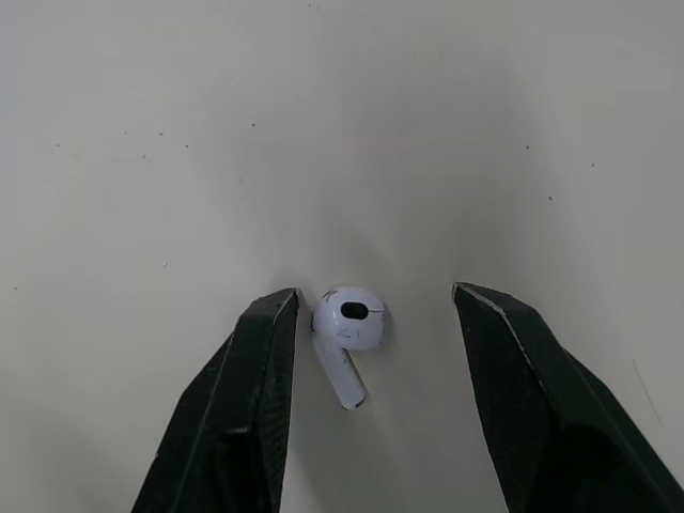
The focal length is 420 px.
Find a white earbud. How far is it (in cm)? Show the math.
Pixel: (347, 321)
Endpoints: (348, 286), (348, 408)
Apparent size = 408 - 286 = 122 px
True size ~ 3.0 cm
Depth = focal length * true size / apparent size = 420 * 3.0 / 122 = 10.3 cm
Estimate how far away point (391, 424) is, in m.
0.104
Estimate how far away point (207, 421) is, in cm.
6.2
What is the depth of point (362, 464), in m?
0.104
